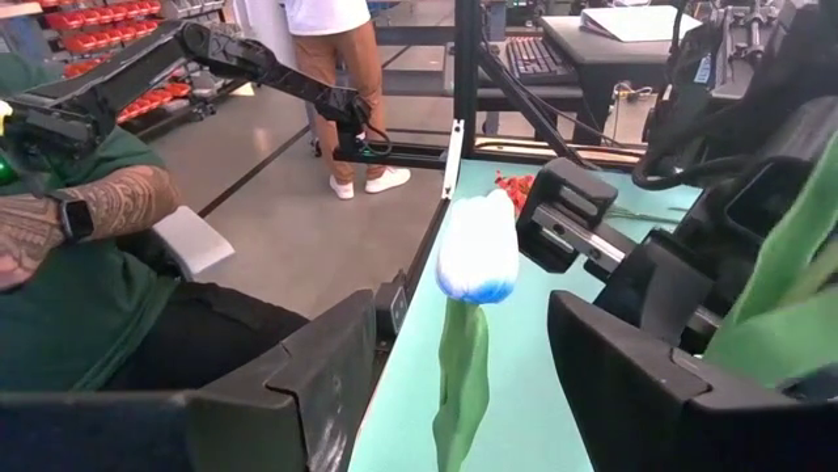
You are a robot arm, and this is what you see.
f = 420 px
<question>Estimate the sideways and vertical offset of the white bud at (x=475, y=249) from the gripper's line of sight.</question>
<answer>Slide 0.6 cm right and 0.4 cm up.</answer>
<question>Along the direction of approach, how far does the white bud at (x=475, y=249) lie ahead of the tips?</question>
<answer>Close to 3.1 cm.</answer>
